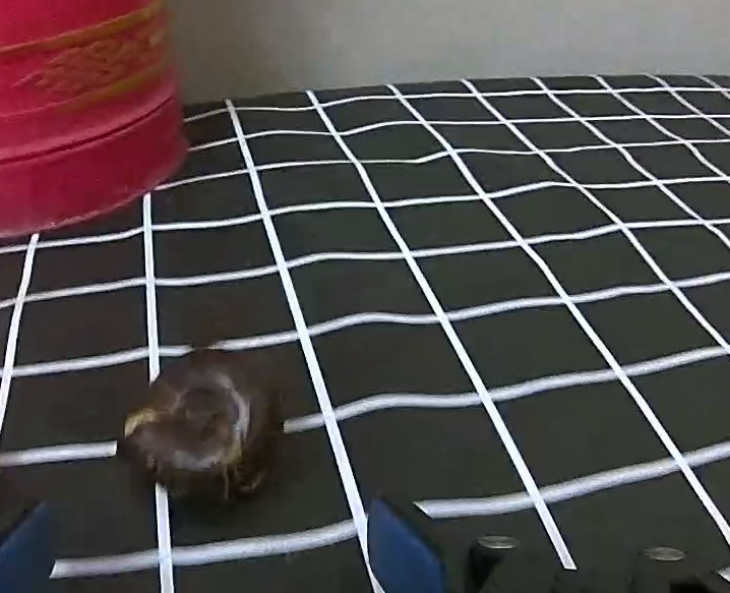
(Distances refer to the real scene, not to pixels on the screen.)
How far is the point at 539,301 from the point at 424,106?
18.4cm

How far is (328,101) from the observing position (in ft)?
1.359

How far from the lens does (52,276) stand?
0.855 feet

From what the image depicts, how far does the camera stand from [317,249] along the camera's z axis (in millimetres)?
278

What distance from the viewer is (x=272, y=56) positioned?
0.426m

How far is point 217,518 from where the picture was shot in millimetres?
176

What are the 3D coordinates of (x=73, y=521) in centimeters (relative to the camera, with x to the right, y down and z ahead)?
(-7.0, 5.5, 17.1)

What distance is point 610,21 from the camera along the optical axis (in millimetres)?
472

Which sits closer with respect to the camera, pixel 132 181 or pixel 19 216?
pixel 19 216

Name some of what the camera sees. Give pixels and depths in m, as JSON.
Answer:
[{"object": "cloth", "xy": [569, 333], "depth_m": 0.245}, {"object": "dark fruit", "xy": [205, 436], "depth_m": 0.173}]

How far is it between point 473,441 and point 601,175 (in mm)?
194

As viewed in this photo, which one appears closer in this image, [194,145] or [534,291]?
[534,291]

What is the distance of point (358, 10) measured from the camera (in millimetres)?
427

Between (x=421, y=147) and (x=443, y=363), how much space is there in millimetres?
158

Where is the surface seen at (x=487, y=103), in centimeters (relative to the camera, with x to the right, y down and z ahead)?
(7.2, -10.8, 42.0)

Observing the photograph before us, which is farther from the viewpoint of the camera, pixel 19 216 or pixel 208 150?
pixel 208 150

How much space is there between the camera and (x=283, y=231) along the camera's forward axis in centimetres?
29.0

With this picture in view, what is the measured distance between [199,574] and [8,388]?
0.093 meters
